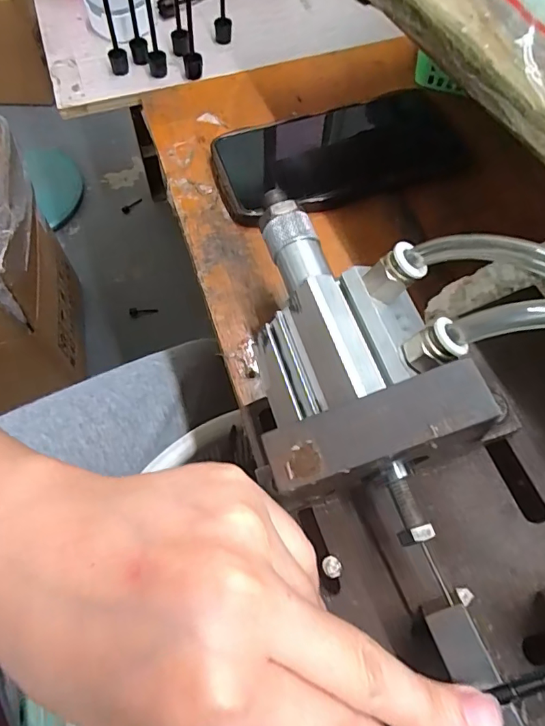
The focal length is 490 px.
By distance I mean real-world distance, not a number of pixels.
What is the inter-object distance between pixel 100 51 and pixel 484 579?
44.6 cm

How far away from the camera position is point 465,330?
0.541 ft

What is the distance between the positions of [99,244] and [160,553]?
3.859 feet

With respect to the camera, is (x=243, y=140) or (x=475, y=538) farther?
(x=243, y=140)

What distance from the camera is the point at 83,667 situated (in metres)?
0.120

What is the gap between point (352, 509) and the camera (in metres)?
0.216

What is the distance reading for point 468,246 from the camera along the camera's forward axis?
0.162 metres

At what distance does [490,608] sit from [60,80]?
437 millimetres

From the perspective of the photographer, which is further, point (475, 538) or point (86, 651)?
point (475, 538)

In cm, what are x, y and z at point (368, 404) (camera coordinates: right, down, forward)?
(2.9, 1.2, 15.9)

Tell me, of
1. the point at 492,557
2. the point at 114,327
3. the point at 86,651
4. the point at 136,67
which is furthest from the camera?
the point at 114,327

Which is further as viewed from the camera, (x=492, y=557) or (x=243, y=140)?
(x=243, y=140)

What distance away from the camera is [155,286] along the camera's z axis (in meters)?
1.102

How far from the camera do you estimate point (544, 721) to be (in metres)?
0.184

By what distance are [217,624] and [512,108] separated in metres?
0.190

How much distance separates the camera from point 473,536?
0.204 meters

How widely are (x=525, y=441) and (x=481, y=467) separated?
0.021m

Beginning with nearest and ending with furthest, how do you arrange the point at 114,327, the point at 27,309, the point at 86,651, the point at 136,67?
the point at 86,651 < the point at 136,67 < the point at 27,309 < the point at 114,327

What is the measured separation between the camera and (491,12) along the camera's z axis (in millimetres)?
184

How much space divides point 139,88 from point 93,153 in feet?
3.909

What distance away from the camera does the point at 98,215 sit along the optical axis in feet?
3.936

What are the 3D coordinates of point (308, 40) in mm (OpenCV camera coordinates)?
(28, -279, 396)

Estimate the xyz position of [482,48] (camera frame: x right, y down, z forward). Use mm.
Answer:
(79, -122, 183)
